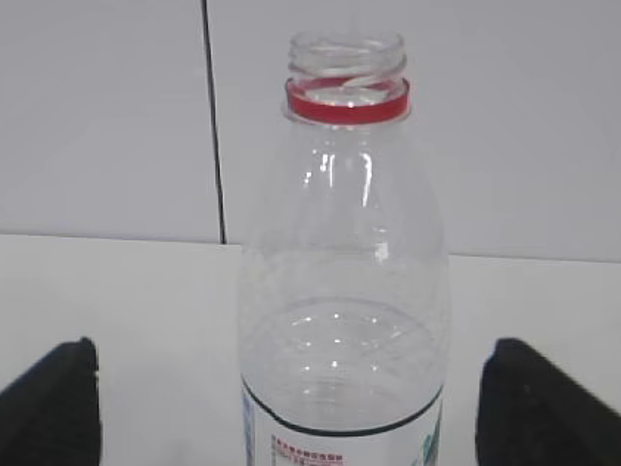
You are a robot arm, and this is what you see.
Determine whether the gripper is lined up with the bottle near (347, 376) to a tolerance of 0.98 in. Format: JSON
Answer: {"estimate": false}
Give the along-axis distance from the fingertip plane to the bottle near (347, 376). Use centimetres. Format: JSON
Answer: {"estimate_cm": 5.8}
